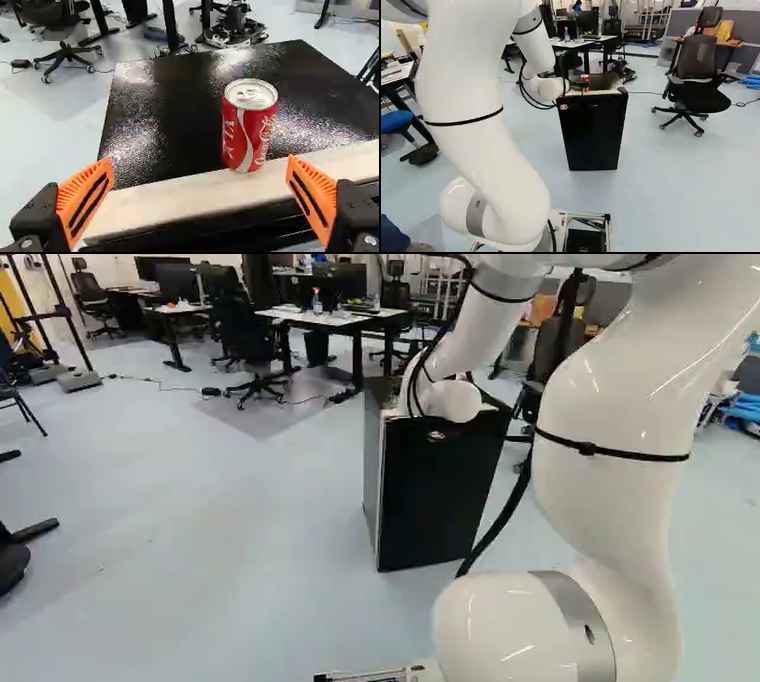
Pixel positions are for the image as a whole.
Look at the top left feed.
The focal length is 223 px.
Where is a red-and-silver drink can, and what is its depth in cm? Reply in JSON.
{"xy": [249, 128], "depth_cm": 22.7}
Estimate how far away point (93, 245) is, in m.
0.220
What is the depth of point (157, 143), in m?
0.316
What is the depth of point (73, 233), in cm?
12.8
